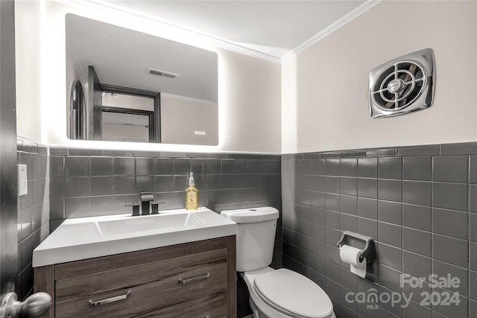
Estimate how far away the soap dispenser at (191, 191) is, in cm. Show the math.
Edge pixels: (191, 171), (191, 210)
True size ≈ 26.4 cm
Size in the image = 210 − 171 = 39 px
Focal length ≈ 220 px
Distance from the camera = focal length × true size / size in the image = 220 × 26.4 / 39 = 148.9 cm
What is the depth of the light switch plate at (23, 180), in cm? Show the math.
Edge pixels: (22, 164), (22, 195)
True size ≈ 11.5 cm
Size in the image = 195 − 164 = 31 px
Distance from the camera = focal length × true size / size in the image = 220 × 11.5 / 31 = 81.6 cm
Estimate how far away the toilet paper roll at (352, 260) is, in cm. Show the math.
Edge pixels: (339, 247), (365, 277)
True size ≈ 22.8 cm
Size in the image = √((365 − 339)² + (277 − 247)²) = 40 px
Distance from the camera = focal length × true size / size in the image = 220 × 22.8 / 40 = 125.4 cm
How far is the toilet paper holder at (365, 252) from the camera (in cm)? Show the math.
Edge pixels: (340, 238), (375, 255)
True size ≈ 23.7 cm
Size in the image = √((375 − 340)² + (255 − 238)²) = 39 px
Distance from the camera = focal length × true size / size in the image = 220 × 23.7 / 39 = 133.7 cm
